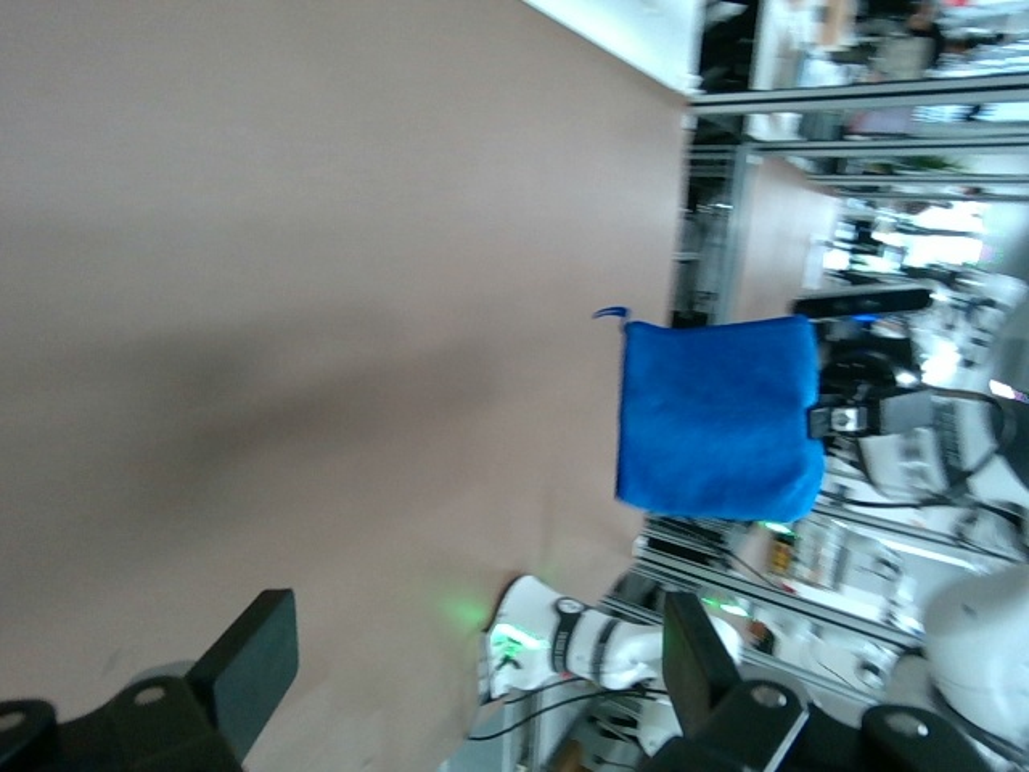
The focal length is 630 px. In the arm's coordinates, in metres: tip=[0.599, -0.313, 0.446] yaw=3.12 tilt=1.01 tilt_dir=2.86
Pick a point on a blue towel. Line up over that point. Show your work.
Blue towel: pixel (727, 449)
Spot straight below the gripper: left of the image
Gap right in the image ≈ 0.265 m
Gap up in the image ≈ -0.045 m
Image right, in the arm's axes = (cos(yaw), sin(yaw)) = (cos(3.12), sin(3.12)) = (-1.000, 0.022)
Image up, in the arm's axes = (-sin(yaw), cos(yaw)) = (-0.022, -1.000)
Move = gap right × image right + gap up × image up = 0.265 × (-1.000, 0.022) + (-0.045) × (-0.022, -1.000) = (-0.264, 0.051) m
Target = tip + move = (0.599, -0.313) + (-0.264, 0.051) = (0.335, -0.262) m
Length of the move = √((-0.264)² + 0.051²) = 0.269 m
Already lined up (within 0.02 m)? 0.269 ≥ 0.02, so no
